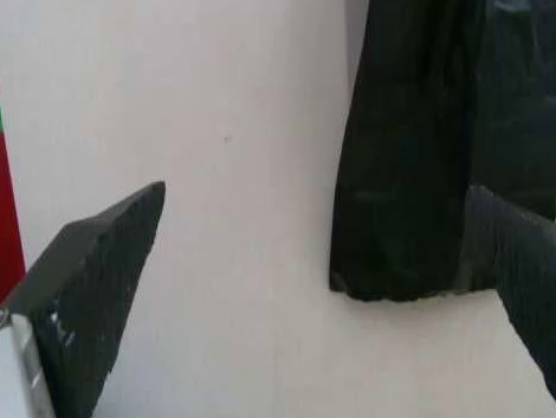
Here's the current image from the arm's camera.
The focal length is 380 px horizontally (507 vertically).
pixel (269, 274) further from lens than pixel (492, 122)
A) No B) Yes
B) Yes
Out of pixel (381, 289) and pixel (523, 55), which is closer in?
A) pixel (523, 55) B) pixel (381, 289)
A) pixel (523, 55)
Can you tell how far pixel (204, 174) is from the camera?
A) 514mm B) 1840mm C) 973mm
A) 514mm
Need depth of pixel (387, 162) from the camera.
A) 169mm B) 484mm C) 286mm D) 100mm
B) 484mm
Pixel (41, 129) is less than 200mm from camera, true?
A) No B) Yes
A) No
